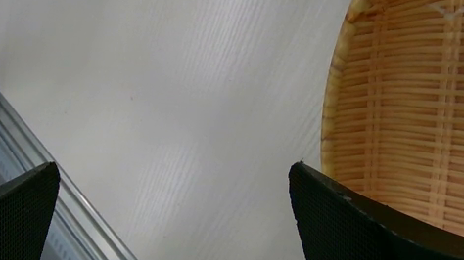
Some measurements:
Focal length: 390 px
Input: Which way is the woven tray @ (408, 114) from the fingertips, left or right, and how far? [mm] Positive means left.
Output: -120
Input: Could you estimate how far the woven tray is from the camera? [mm]
Output: 194
